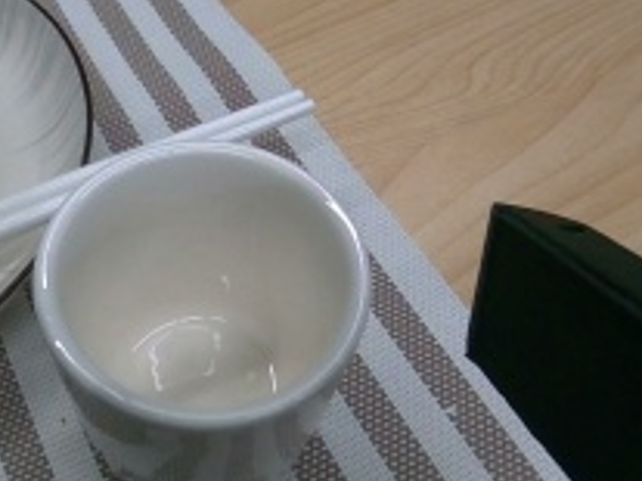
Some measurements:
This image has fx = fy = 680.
Q1. How far apart, point to point, are point column 203, row 318 and the small white cup at column 200, row 324, in cm?
A1. 0.2

Q2. The small white cup at column 200, row 324 and point column 358, row 274: which of them is farther from the lens?
A2. small white cup at column 200, row 324

Q3. How far is point column 463, row 60 from me, looking through this camera, in cm?
A3. 27.9

Q4. Which one is deeper in the image, point column 432, row 299 or point column 203, row 318?
A4. point column 432, row 299

Q5. Are the camera and point column 1, row 234 separated by more than 38 centimeters?
A5. no

Q6. Find the distance between point column 1, row 234 and point column 432, row 299. Report lengths in cm.
A6. 12.7

Q7. point column 125, row 330 further than 20 centimeters from cam
A7. no

